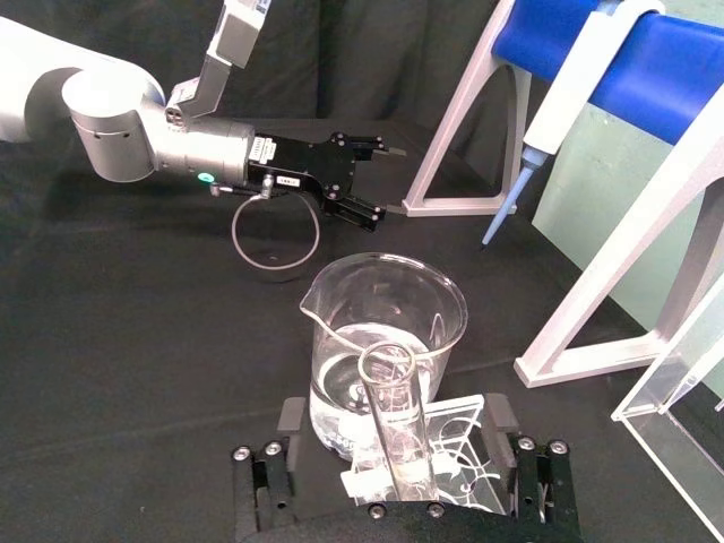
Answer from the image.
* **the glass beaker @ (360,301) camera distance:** 32.0 cm.
